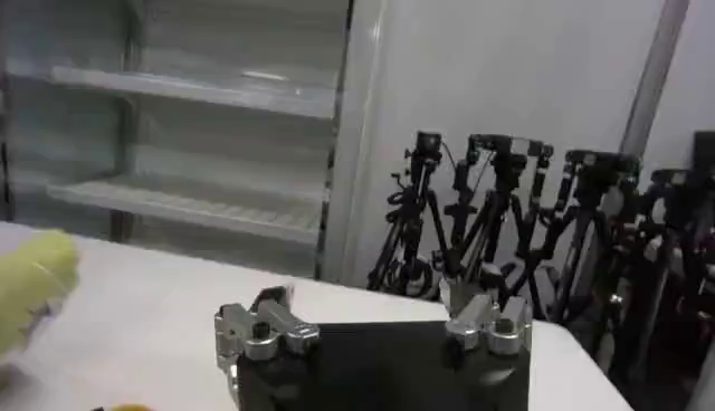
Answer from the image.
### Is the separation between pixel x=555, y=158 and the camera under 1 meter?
no

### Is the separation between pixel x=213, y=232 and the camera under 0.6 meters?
no

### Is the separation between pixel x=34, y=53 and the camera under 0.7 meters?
no

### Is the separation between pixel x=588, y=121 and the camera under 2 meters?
yes

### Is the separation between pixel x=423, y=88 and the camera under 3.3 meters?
yes

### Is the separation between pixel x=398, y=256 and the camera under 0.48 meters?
no

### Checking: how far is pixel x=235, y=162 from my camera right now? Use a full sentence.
The image puts pixel x=235, y=162 at a depth of 1.46 meters.

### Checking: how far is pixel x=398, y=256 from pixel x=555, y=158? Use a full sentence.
Between pixel x=398, y=256 and pixel x=555, y=158, the distance is 0.83 meters.

